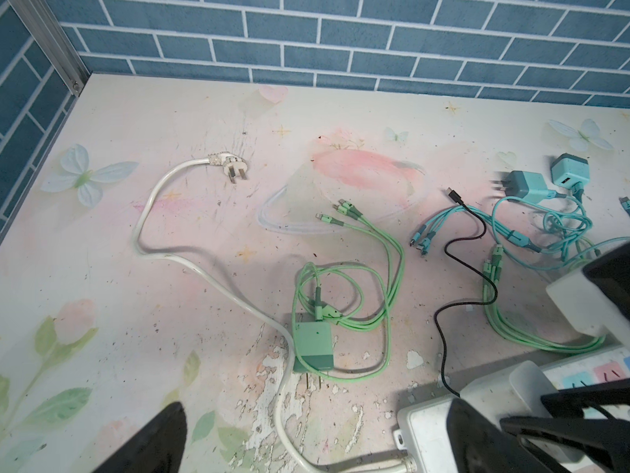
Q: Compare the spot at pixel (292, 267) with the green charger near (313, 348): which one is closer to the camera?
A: That's the green charger near (313, 348).
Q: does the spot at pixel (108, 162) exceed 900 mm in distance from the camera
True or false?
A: false
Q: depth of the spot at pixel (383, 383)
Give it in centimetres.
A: The camera is 27.4 cm from the spot at pixel (383, 383).
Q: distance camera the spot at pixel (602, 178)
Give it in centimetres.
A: 46.8 cm or so.
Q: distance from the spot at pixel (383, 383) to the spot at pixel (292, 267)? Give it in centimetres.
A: 16.1 cm or so.
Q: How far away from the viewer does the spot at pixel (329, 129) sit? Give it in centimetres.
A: Around 46.8 cm.
